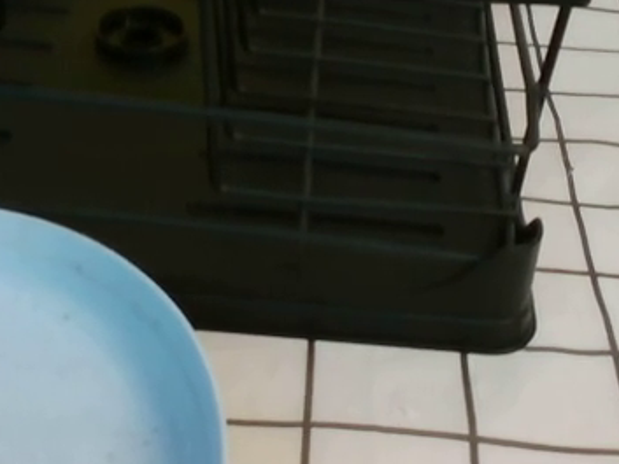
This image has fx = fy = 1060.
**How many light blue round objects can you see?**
Just one

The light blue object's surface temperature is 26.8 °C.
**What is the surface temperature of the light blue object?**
26.8 °C

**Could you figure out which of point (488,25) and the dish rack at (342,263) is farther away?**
point (488,25)

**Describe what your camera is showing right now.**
Part of a dark dish rack with a tray beneath it stands on a white surface with a grid of dark lines, with part of a round light blue object, perhaps a plate, at the lower left.

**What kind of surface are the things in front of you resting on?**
They are on a white surface marked with a grid of dark lines, like tiles or a checked cloth.

